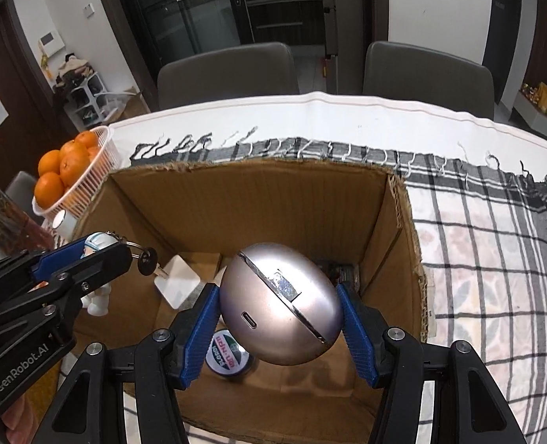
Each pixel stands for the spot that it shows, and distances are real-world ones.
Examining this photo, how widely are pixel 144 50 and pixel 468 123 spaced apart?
1779 mm

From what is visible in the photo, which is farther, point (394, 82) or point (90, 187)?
point (394, 82)

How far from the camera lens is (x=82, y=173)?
0.333m

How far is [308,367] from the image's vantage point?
7.80 inches

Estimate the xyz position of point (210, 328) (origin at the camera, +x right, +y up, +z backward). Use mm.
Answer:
(-27, -46, -95)

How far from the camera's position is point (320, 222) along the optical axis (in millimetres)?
185

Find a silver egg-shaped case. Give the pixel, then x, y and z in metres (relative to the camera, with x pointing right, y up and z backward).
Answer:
(279,304), at (0.002, -0.033, -0.093)

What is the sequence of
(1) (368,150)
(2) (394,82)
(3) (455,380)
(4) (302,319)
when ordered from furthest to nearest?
(2) (394,82) > (1) (368,150) > (4) (302,319) > (3) (455,380)

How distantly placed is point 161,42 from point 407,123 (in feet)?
5.144

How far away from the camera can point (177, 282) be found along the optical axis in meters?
0.235

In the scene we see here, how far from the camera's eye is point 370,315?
86mm

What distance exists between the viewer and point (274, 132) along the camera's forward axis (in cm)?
40.3

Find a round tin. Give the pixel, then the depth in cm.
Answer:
[228, 359], 19.4 cm

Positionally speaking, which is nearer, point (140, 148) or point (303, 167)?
point (303, 167)

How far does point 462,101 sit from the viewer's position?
1.311ft

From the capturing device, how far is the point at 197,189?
17.6 cm

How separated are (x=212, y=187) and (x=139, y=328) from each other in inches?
6.94

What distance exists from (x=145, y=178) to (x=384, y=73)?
0.531 m

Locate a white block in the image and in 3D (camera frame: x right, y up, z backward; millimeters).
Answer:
[177,282], at (-101, -63, -235)

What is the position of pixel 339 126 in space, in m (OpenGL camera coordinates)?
(0.114, 0.165, -0.388)
